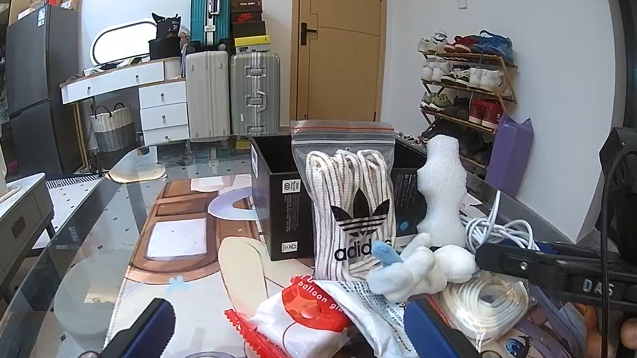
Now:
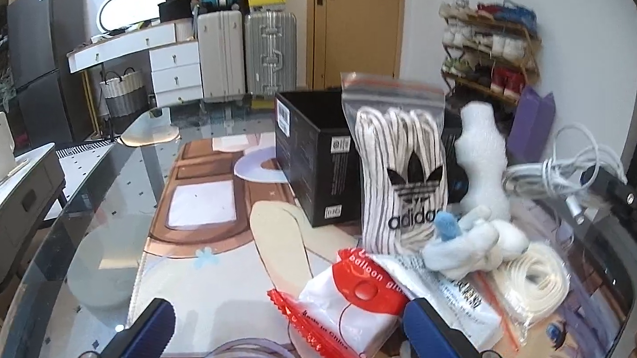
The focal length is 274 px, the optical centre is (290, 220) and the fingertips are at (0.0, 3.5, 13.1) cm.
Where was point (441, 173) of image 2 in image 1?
[388, 207]
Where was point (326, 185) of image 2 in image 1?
[280, 223]
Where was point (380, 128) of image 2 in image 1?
[327, 169]
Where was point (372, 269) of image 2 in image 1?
[317, 293]
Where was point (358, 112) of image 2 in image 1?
[307, 156]
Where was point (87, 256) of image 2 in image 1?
[73, 287]
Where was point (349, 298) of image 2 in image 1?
[295, 317]
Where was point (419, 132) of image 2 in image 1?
[364, 171]
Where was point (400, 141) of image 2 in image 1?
[346, 180]
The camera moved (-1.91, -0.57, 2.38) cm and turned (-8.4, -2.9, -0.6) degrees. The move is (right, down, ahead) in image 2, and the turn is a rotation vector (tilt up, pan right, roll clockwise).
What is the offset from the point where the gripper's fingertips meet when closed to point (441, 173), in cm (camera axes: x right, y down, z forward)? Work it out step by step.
In image 1: (388, 207)
Lens distortion: too large to triangulate
Depth by eye ≈ 15.3 cm
Right of the camera ≈ 9.5 cm
Down from the camera ≈ -3.0 cm
From the fingertips = (right, down, depth) − fingertips = (9.5, -3.0, 15.3) − (0.0, 3.5, 13.1) = (9.5, -6.5, 2.2) cm
Would closing now pinch that exact spot? no
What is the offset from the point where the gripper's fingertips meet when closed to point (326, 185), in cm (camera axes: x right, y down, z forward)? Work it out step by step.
In image 1: (280, 223)
Lens distortion: small
With the camera's turn undone = (280, 223) rotated by (8.4, 2.9, 0.6) degrees = (294, 183)
Disparity in x = 294 − 326 = -32 px
Pixels from centre = 294 − 290 = 4 px
Depth = (focal length × move right − pixels from centre × move ahead) / disparity = (274 × (-1.91) − 4 × 2.38) / (-32) = (-523.34 − 9.52) / (-32) = -532.86 / (-32) = 16.7 cm
Right of the camera = (x − centre x) × depth / focal length = (326 − 290) × 16.7 / 274 = 2.2 cm
Down from the camera = (y − centre y) × depth / focal length = (185 − 220) × 16.7 / 274 = -2.1 cm
From the fingertips = (right, down, depth) − fingertips = (2.2, -2.1, 16.7) − (0.0, 3.5, 13.1) = (2.2, -5.6, 3.6) cm
Would closing now pinch that exact spot? no
